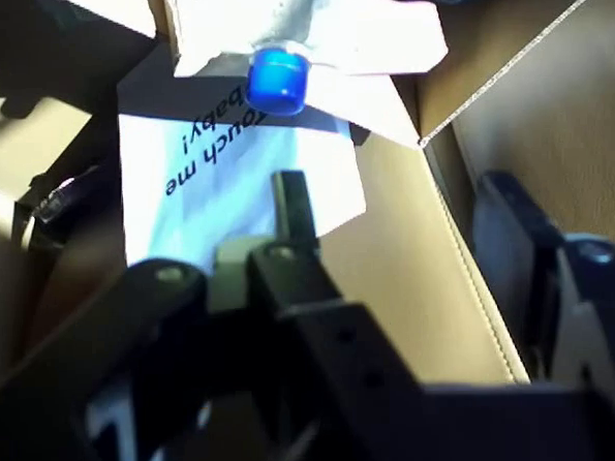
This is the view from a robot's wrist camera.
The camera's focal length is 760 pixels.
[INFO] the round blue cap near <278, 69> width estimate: 27 mm
